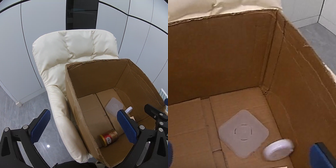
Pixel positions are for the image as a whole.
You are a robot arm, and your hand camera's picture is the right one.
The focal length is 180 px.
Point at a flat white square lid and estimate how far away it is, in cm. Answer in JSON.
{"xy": [242, 133], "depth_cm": 35.0}
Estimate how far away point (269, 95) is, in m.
0.421
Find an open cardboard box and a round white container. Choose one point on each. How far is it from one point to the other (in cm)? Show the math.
Open cardboard box: pixel (312, 72), depth ≈ 24.1 cm
Round white container: pixel (278, 149), depth ≈ 32.4 cm
Difference across the image ≈ 14.0 cm
Depth difference = 32.4 - 24.1 = 8.3 cm
Straight-line distance = √(difference across the image² + depth difference²) = √(14.0² + 8.3²) = 16.3 cm
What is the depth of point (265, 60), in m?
0.373
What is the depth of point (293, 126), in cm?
33.4
